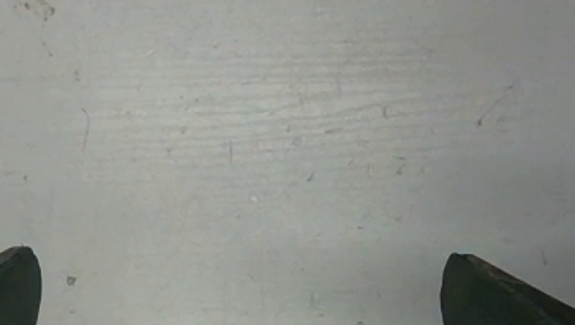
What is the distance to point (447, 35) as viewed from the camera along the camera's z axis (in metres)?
0.278

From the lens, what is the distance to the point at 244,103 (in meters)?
0.293

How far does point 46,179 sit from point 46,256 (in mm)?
36

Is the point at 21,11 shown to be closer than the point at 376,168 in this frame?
No

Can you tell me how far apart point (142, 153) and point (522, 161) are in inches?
6.23

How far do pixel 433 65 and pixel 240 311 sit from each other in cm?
13.0

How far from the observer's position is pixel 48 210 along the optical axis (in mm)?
311

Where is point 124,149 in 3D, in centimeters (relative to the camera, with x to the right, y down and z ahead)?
(-7.3, -0.6, 30.4)

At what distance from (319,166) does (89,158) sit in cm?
10.5

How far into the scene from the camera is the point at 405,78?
0.281 m

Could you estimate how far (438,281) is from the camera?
0.279 m

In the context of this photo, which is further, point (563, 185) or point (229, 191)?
point (229, 191)

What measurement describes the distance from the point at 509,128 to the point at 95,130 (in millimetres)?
176

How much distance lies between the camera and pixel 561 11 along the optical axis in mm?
270

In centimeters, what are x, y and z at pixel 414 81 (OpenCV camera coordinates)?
(5.1, -3.3, 28.0)

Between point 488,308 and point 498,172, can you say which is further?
point 498,172

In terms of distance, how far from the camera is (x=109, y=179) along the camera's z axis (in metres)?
0.305

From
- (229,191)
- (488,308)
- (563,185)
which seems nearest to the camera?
(488,308)

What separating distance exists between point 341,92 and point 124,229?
114 millimetres

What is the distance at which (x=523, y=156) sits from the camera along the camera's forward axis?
0.273 metres

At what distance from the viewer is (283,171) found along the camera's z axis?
29.0 centimetres

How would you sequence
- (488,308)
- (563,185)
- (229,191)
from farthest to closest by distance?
(229,191) → (563,185) → (488,308)

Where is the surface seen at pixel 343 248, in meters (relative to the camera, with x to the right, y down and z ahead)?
(0.023, 0.036, 0.286)
